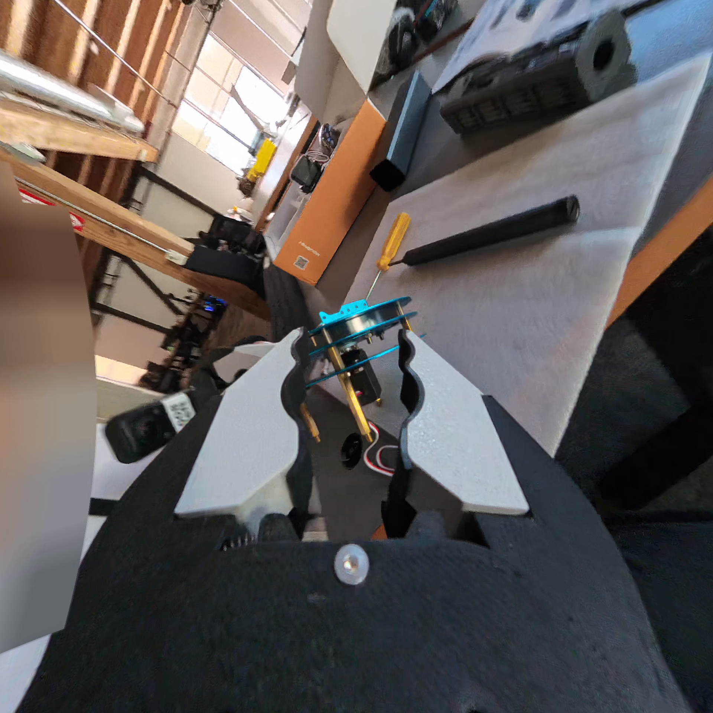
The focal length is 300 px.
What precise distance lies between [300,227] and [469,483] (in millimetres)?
514

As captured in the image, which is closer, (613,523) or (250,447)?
(250,447)

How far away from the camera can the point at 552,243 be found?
0.200 metres

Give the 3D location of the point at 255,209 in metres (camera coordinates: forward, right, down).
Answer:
(1.887, -0.638, -0.926)

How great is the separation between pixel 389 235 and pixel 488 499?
0.340 metres

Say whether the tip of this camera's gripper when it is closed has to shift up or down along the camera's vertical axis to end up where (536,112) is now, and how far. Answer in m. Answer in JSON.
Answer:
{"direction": "up", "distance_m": 0.198}

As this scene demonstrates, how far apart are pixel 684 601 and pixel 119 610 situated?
1.147 feet

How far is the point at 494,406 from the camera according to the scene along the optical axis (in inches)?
3.49

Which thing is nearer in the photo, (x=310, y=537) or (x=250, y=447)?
(x=250, y=447)

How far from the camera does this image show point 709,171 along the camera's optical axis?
0.152m

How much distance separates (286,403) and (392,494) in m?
0.170

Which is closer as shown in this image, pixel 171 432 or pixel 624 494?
pixel 171 432

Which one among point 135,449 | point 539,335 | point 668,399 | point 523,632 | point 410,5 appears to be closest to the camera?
point 523,632

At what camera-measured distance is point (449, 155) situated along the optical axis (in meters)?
0.360

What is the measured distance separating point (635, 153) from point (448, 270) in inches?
5.26

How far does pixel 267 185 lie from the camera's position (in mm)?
1806

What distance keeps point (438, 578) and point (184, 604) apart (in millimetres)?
40

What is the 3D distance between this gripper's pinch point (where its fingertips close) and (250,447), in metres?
0.089

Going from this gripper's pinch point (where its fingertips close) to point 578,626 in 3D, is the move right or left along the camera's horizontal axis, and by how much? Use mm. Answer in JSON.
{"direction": "right", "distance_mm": 34}

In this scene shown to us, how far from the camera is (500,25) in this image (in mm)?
340

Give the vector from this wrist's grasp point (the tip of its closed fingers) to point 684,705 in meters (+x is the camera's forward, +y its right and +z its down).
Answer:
(-0.113, 0.046, 0.060)

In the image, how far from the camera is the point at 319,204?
0.496 metres

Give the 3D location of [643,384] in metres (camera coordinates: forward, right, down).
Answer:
(0.695, 0.667, 0.064)

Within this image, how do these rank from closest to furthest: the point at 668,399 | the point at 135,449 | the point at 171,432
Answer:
the point at 135,449, the point at 171,432, the point at 668,399

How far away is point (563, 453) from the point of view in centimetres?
78.0

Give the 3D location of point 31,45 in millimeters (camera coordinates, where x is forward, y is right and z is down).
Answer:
(3604, -3922, -3743)

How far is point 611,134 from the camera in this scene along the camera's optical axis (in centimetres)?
19.8
